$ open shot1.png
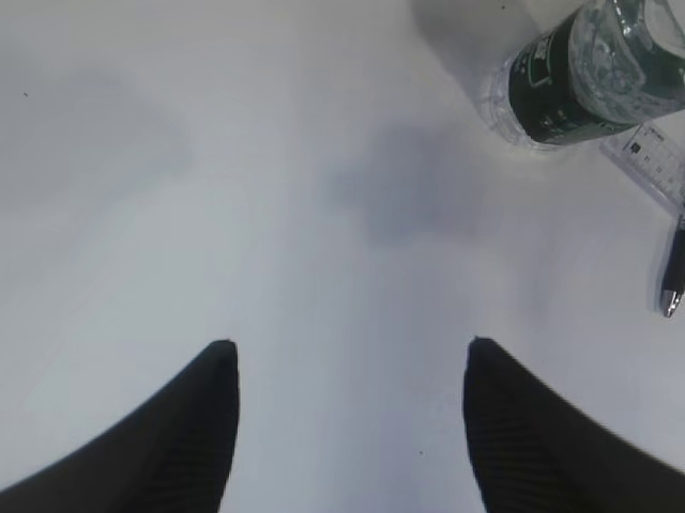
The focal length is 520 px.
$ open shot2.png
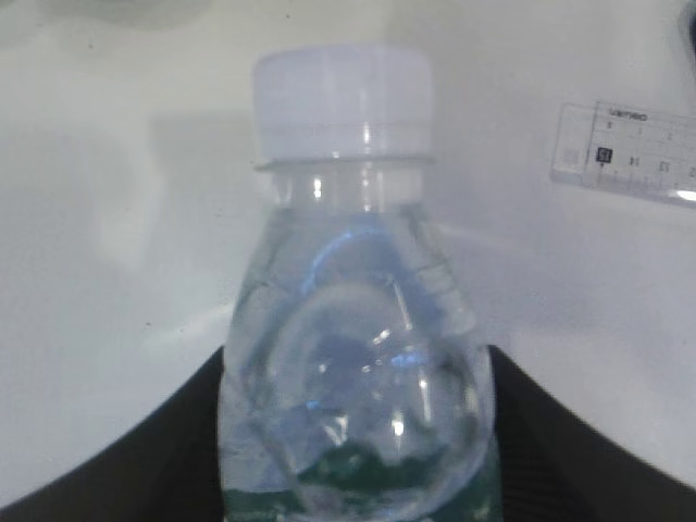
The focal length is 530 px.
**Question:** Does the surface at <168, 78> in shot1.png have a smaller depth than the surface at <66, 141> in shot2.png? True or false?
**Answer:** false

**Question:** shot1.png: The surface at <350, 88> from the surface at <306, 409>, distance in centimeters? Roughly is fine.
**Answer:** 18 centimetres

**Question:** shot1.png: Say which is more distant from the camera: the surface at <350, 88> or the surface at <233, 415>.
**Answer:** the surface at <350, 88>

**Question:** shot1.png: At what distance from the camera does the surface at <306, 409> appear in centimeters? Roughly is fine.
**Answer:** 29 centimetres

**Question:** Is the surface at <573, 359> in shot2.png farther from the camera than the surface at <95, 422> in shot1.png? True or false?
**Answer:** false

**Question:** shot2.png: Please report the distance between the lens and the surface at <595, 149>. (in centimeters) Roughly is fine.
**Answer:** 18 centimetres

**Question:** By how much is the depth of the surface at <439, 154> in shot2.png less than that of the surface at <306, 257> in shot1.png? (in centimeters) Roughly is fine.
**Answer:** 9 centimetres

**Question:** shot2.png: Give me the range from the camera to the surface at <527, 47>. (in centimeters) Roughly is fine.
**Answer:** 20 centimetres

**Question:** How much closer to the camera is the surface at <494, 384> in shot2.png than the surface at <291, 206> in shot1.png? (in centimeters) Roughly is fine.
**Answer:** 19 centimetres

